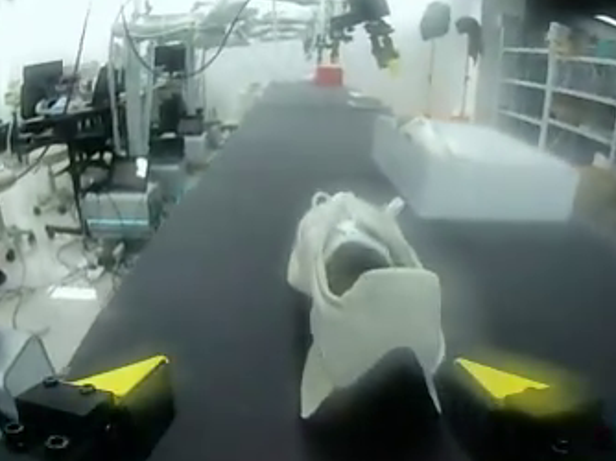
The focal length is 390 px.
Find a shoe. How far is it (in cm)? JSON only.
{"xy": [391, 316], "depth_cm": 19.9}
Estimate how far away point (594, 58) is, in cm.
276.0
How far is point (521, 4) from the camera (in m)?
4.10
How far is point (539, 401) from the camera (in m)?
0.07
